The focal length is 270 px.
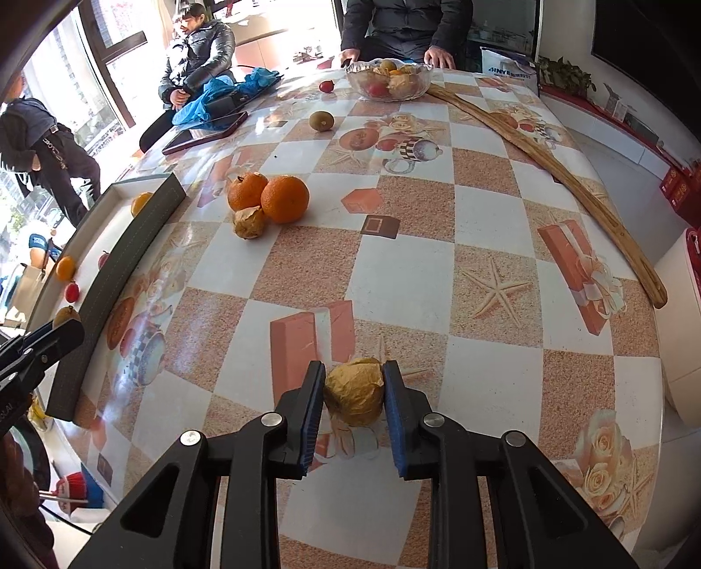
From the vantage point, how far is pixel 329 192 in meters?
0.210

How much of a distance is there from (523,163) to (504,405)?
0.765ft

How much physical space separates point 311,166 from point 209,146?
0.207 metres

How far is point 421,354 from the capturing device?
14.0 cm

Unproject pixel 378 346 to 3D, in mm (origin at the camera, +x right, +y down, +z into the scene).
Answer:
(14, 25, 145)

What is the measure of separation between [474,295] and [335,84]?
0.441m

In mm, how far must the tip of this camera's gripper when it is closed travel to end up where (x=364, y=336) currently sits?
26

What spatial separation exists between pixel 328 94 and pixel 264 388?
1.381 feet

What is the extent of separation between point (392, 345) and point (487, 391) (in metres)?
0.059

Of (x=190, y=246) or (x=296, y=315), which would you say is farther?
(x=190, y=246)

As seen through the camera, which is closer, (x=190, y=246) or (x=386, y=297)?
(x=386, y=297)

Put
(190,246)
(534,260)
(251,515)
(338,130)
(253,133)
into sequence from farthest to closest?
(253,133) > (338,130) > (190,246) > (534,260) > (251,515)

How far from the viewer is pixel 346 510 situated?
10.5cm

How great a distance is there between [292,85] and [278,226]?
41.1cm

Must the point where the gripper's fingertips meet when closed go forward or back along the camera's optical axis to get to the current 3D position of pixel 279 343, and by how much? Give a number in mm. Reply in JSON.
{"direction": "forward", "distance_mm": 24}

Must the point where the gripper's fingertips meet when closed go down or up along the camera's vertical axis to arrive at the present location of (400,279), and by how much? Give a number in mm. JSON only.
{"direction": "up", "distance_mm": 49}

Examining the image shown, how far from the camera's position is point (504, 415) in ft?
0.386

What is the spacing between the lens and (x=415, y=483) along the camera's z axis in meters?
0.108

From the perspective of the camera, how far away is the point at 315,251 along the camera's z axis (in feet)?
0.594

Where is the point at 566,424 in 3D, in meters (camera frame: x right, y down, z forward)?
(0.121, 0.071, 0.106)

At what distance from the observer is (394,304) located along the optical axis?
0.512 ft

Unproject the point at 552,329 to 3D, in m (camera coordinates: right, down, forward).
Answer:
(0.123, 0.018, 0.134)

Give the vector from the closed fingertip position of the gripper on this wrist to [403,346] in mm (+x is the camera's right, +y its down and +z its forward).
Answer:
(26, -11, 14)

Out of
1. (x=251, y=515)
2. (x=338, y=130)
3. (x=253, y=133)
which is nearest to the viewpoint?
(x=251, y=515)

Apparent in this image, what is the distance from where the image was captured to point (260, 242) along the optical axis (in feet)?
0.631

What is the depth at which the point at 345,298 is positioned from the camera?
162 millimetres

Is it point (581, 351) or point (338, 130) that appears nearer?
point (581, 351)
